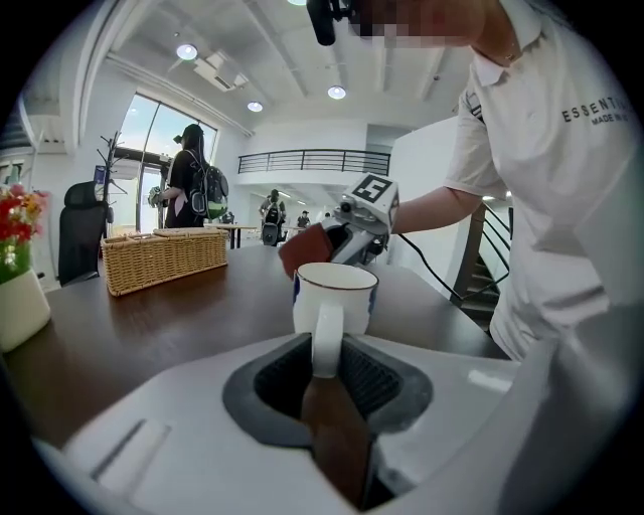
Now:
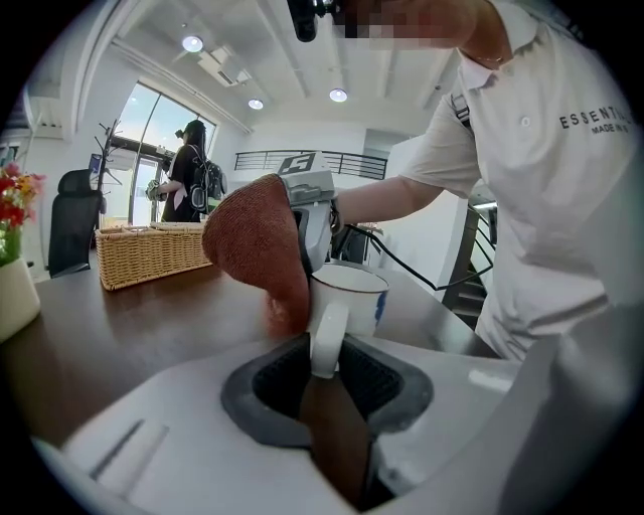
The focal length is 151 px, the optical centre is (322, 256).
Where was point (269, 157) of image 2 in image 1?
[271, 158]
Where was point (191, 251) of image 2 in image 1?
[193, 256]
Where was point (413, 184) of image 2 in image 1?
moved
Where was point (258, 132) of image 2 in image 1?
[259, 134]
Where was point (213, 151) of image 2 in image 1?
[216, 155]
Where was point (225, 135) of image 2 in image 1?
[227, 139]
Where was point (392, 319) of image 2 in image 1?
[395, 317]
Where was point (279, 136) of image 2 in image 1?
[280, 137]
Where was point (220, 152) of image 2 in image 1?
[223, 156]
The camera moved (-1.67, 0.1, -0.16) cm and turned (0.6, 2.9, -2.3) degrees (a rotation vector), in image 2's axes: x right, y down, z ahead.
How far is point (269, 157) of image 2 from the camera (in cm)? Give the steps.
In image 1: (271, 158)
Lens distortion: too large to triangulate
Depth by eye ≈ 521.7 cm
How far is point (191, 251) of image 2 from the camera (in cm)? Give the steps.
In image 1: (193, 256)
Lens distortion: too large to triangulate
Depth by eye ≈ 29.4 cm
